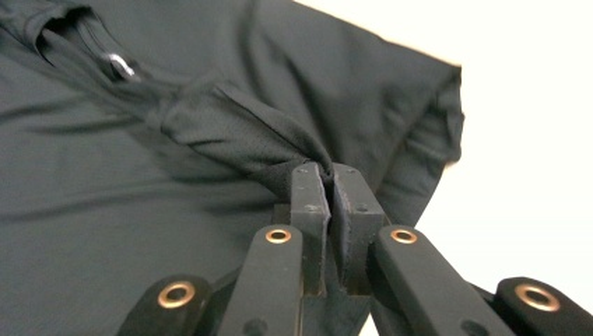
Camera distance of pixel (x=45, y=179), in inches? 8.3 in from the camera.
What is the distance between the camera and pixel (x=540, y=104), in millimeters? It's about 214 mm away.
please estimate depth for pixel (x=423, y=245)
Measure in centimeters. I'd estimate 7.0 cm.
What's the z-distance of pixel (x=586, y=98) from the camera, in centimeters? About 21.4 cm.
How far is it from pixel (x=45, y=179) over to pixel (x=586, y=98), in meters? Estimated: 0.386 m.
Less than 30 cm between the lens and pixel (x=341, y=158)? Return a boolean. True
